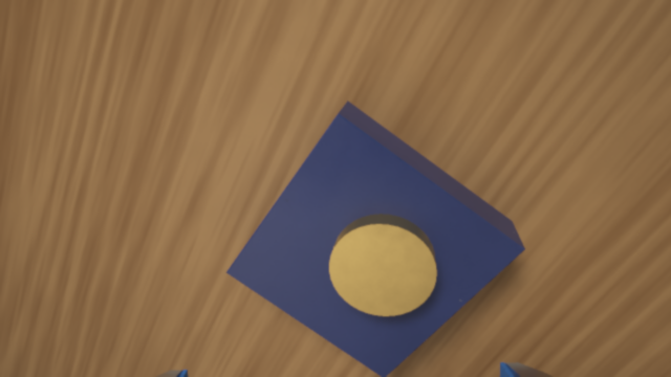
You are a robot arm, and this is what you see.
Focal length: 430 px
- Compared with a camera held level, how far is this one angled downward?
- 66°
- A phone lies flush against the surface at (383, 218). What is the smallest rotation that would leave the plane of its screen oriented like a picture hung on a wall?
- 2°
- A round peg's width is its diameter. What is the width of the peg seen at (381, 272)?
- 3.5 centimeters
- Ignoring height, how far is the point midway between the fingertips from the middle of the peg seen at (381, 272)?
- 0.6 centimeters
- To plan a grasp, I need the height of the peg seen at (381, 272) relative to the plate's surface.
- 0.8 centimeters
